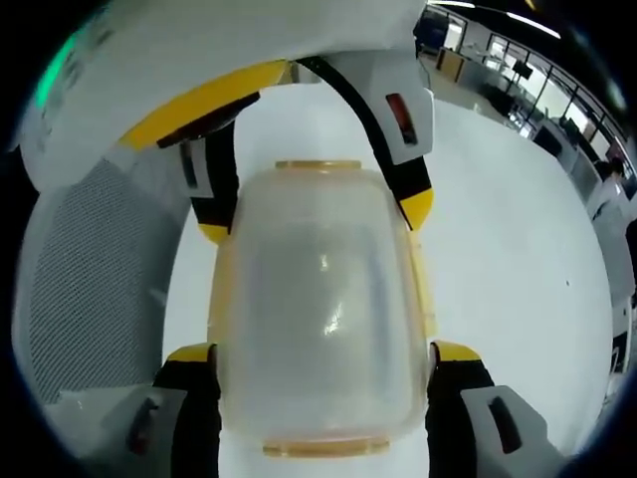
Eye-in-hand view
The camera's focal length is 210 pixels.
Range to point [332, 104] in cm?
I'd estimate 32 centimeters.

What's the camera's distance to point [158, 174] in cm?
21 centimeters.

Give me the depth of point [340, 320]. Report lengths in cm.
Close to 14 centimeters.

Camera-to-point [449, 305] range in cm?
About 17 centimeters.

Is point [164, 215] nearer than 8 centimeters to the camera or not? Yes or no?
no

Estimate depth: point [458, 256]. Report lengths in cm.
19 centimeters from the camera.

